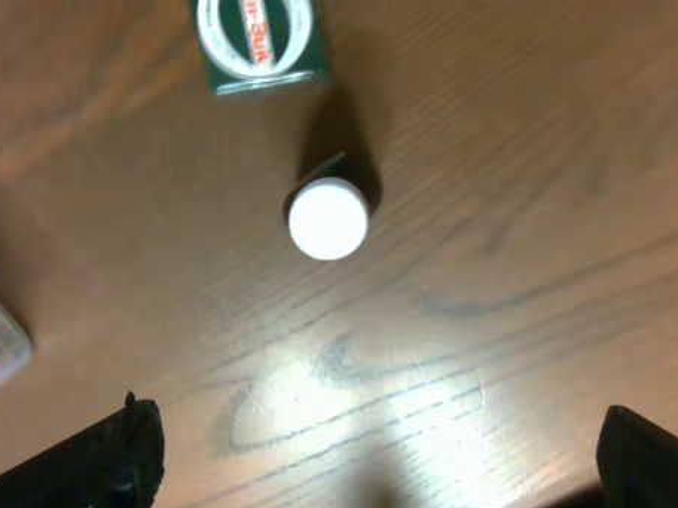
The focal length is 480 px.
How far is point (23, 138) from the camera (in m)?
0.274
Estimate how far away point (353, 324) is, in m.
0.315
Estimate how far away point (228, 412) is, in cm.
32.7
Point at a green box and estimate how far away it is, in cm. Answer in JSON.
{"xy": [259, 34], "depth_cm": 24.0}
